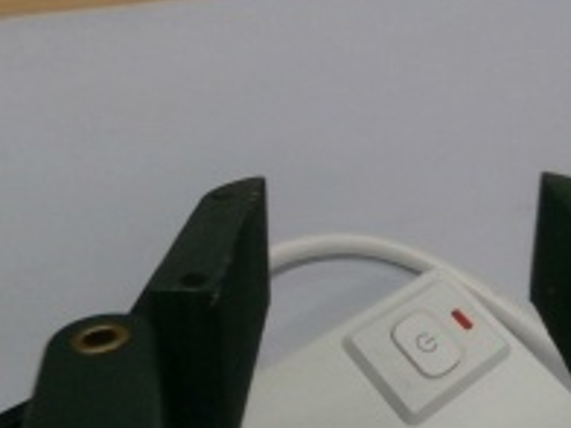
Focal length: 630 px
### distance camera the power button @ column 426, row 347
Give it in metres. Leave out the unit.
0.163

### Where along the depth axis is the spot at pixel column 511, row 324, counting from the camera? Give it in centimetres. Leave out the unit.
19.6

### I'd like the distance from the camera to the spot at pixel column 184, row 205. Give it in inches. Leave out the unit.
8.8

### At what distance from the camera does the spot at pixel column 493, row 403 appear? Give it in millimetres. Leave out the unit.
156

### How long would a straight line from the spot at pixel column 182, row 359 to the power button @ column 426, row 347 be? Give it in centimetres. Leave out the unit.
10.1

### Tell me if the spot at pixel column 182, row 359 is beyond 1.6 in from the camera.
Yes.

